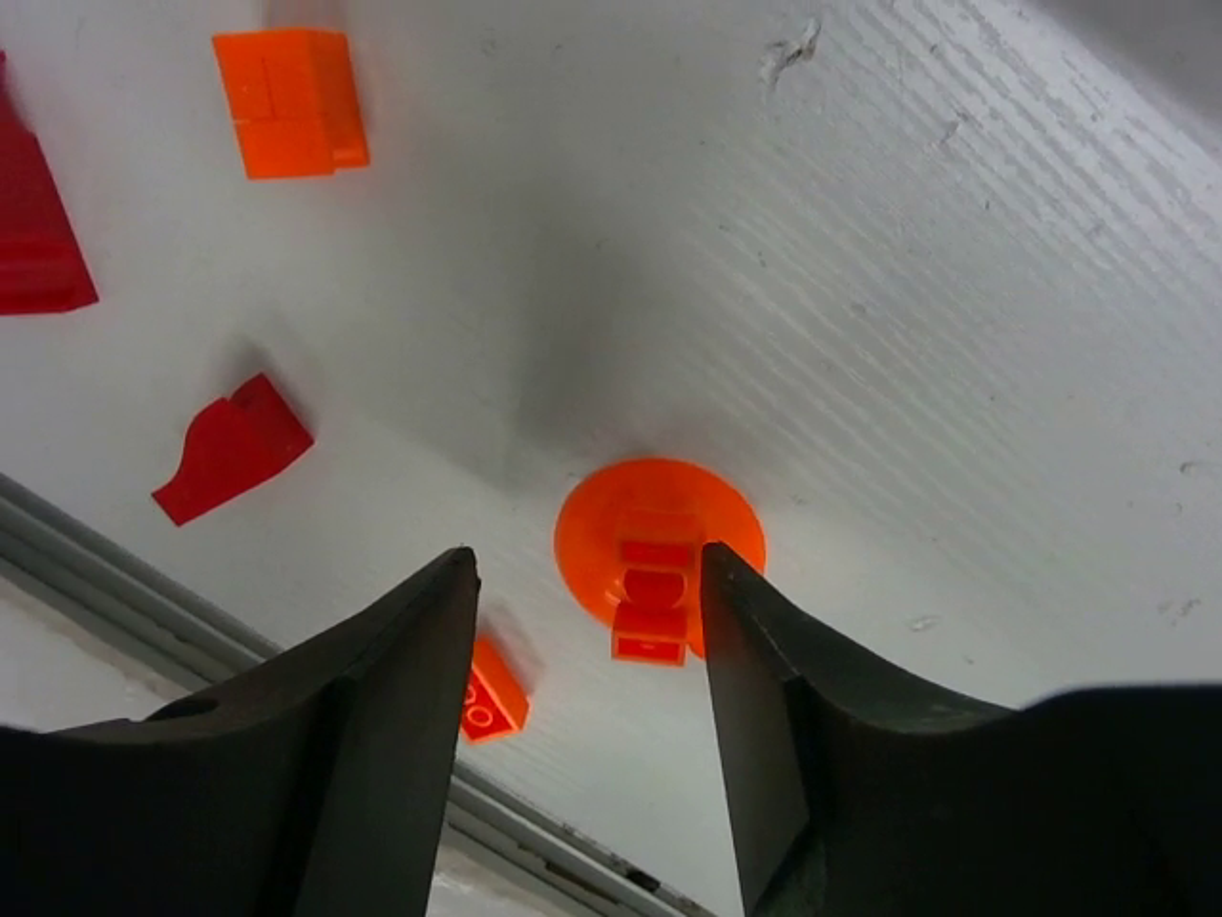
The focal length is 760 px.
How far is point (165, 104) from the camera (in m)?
0.140
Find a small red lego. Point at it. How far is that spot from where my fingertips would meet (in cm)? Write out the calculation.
Where the fingertips would meet: at (588, 561), depth ~ 14.9 cm
Small red lego: at (243, 438), depth ~ 15.4 cm
Forward = object depth - fingertip depth = 15.4 - 14.9 = 0.5 cm
Right of the fingertips ~ -7.1 cm
Down from the fingertips ~ -2.4 cm
Straight-line distance = sqrt(forward**2 + right**2 + down**2) = sqrt(0.5**2 + (-7.1)**2 + (-2.4)**2) = 7.5 cm
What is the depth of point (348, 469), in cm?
17.1
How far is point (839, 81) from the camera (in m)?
0.124
